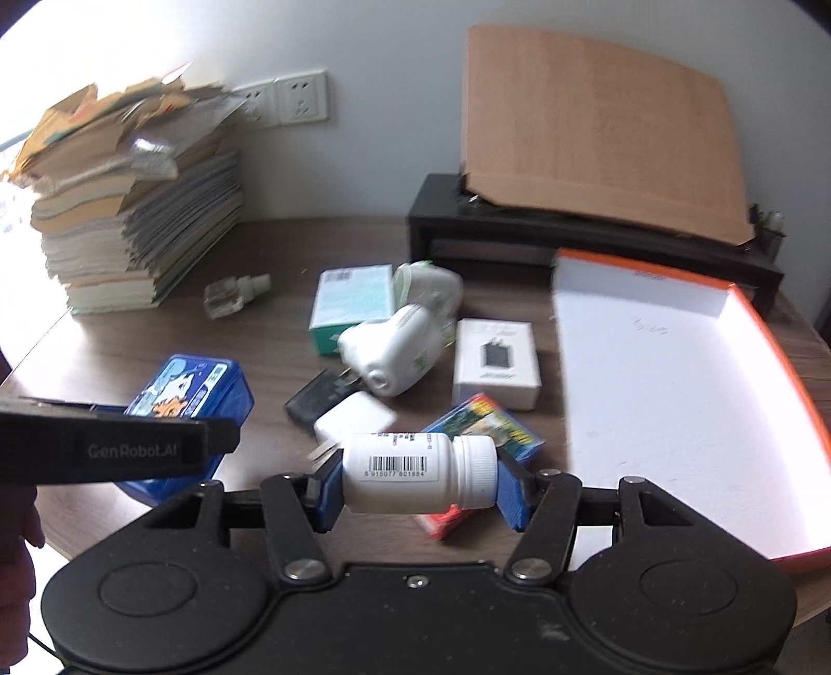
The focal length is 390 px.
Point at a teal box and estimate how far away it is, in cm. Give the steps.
Pixel: (351, 304)
Endpoints: (311, 314), (394, 306)
Size in pixels = sqrt((394 - 311)^2 + (314 - 306)^2) = 83 px
Real size ≈ 7.3 cm
Depth = focal length * real size / size in pixels = 390 * 7.3 / 83 = 34.3 cm
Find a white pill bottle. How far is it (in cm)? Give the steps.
Pixel: (416, 473)
Endpoints: (419, 433), (420, 514)
Size in pixels = sqrt((420 - 419)^2 + (514 - 433)^2) = 81 px
Real size ≈ 2.7 cm
Depth = focal length * real size / size in pixels = 390 * 2.7 / 81 = 13.0 cm
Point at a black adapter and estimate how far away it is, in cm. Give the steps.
Pixel: (312, 397)
Endpoints: (294, 423), (350, 374)
Size in pixels = sqrt((350 - 294)^2 + (423 - 374)^2) = 74 px
Real size ≈ 5.4 cm
Depth = focal length * real size / size in pixels = 390 * 5.4 / 74 = 28.5 cm
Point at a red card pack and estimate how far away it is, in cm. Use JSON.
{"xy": [488, 421], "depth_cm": 24.9}
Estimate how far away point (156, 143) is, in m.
0.276
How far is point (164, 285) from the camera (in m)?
0.419
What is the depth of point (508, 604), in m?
0.049
